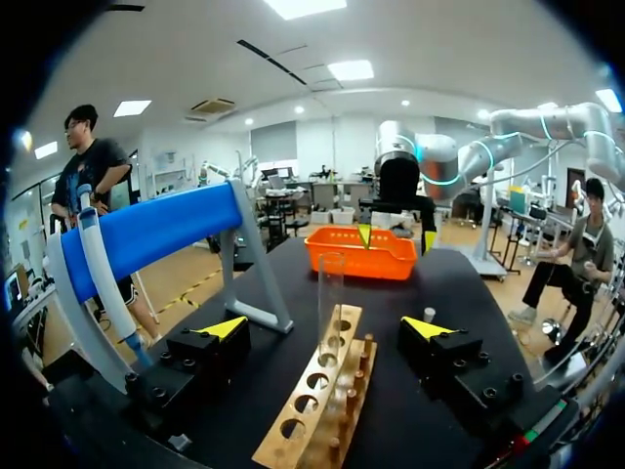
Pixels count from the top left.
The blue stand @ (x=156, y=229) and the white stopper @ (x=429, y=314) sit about 44.4 centimetres from each other.
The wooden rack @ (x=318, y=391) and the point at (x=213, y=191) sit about 27.7 centimetres from each other.
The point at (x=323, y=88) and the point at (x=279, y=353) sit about 412.1 centimetres from each other.
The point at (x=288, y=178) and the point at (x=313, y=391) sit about 577.1 centimetres from each other.
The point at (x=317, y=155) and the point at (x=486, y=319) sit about 549.2 centimetres from each other.
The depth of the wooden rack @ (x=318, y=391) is 16.4 centimetres.
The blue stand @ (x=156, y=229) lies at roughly 17.6 centimetres from the camera.
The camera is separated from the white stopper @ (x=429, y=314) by 34.0 centimetres.
